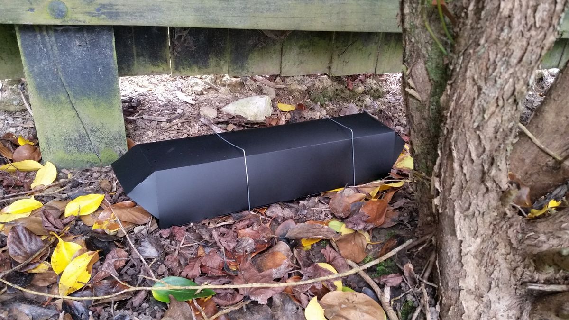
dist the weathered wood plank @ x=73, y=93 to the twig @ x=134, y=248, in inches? From the weathered wood plank @ x=73, y=93 to the twig @ x=134, y=248 it is 11.2 in.
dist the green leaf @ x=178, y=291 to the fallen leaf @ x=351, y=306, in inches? From the green leaf @ x=178, y=291 to the fallen leaf @ x=351, y=306 it is 8.6 in.
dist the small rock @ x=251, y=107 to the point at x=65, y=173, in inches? From the small rock @ x=251, y=107 to the point at x=65, y=173 it is 13.9 in.
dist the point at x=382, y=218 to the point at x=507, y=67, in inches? From the point at x=382, y=218 to the point at x=507, y=67 it is 12.7 in.
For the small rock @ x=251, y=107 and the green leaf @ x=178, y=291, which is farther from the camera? Between the small rock @ x=251, y=107 and the green leaf @ x=178, y=291, the one lying at greater depth is the small rock.
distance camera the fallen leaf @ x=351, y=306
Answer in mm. The estimated depth of the fallen leaf @ x=351, y=306 from the camera is 779 mm.
